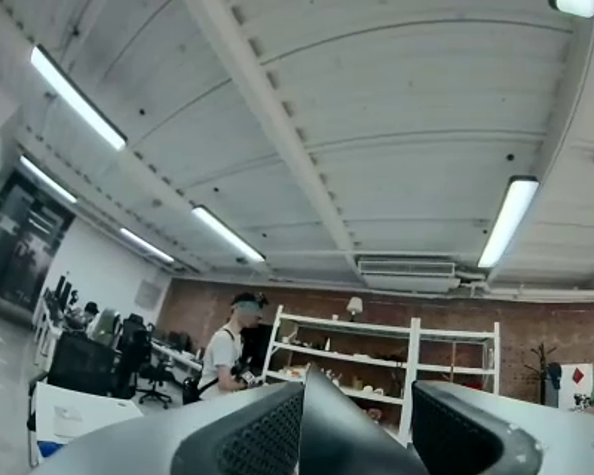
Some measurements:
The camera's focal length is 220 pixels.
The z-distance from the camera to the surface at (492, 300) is 2.35 m.
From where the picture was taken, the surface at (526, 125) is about 0.95 m away.
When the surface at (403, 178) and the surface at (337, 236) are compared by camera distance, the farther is the surface at (337, 236).
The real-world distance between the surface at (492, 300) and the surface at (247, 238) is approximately 3.97 m.
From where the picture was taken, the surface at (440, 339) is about 2.30 m away.
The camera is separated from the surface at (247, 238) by 3.75 m.
